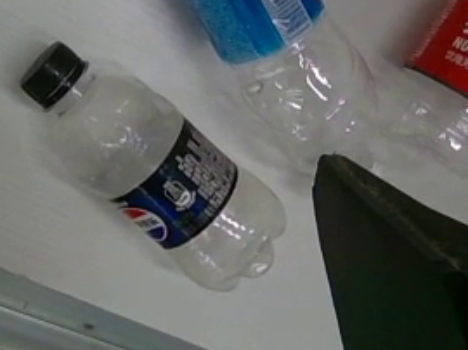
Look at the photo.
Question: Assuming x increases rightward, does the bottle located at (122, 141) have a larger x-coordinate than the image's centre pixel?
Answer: No.

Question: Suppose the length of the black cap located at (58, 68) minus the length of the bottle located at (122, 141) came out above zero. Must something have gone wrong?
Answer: Yes.

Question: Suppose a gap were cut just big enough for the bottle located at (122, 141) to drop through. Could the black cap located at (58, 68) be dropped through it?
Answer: Yes.

